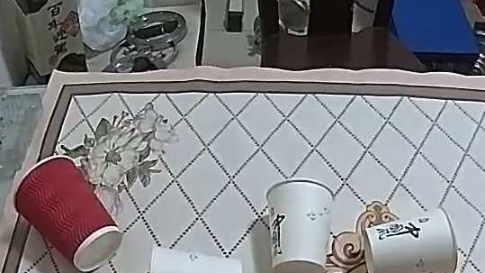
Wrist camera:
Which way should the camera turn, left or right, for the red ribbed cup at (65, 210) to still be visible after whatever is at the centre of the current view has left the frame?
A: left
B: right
A
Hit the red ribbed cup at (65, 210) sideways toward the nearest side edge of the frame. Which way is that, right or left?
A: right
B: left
B
